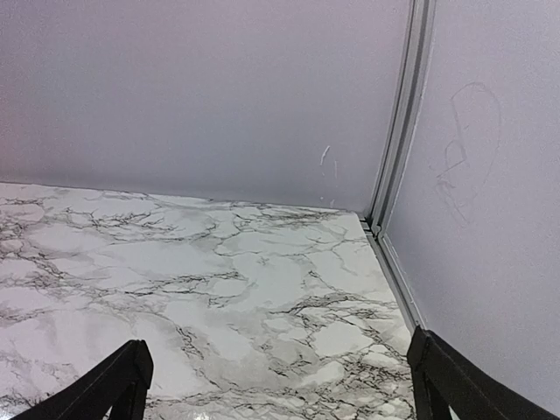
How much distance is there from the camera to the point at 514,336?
0.181m

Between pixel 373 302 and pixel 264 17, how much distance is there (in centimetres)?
40.1

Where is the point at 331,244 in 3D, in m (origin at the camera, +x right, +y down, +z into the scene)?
(0.078, 0.049, 0.397)

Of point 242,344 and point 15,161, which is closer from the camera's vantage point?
point 242,344

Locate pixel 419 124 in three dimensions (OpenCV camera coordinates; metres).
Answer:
(0.221, -0.125, 0.406)

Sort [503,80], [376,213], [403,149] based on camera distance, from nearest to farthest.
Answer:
[503,80]
[403,149]
[376,213]

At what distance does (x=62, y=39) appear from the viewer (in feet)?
1.213

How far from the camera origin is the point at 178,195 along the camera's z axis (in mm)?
505

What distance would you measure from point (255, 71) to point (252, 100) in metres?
0.045

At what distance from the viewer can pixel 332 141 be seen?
1.522ft

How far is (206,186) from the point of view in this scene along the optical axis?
1.630ft

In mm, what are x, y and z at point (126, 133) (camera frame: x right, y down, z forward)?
(-243, -123, 452)

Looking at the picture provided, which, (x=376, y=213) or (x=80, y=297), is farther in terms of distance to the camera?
(x=376, y=213)

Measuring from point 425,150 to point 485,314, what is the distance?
24.5cm

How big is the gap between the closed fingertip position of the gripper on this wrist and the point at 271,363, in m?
0.156

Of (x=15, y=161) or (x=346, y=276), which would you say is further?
(x=15, y=161)

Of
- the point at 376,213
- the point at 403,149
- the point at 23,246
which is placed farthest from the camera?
the point at 376,213

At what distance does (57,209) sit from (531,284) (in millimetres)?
599

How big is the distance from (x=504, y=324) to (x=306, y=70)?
0.405m

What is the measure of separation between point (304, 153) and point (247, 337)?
30.8 centimetres

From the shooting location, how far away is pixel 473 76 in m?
0.269

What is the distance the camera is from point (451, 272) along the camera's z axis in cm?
29.8

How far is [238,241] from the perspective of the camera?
0.383 metres

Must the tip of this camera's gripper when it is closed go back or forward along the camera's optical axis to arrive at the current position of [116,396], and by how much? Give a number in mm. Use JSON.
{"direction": "back", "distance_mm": 24}

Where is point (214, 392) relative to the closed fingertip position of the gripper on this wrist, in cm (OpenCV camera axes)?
(-4.5, 8.9, 10.4)

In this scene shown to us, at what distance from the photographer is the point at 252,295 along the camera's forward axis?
30.0 cm

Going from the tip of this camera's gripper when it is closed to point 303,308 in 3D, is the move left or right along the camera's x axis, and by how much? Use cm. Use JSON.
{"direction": "right", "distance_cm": 2.9}
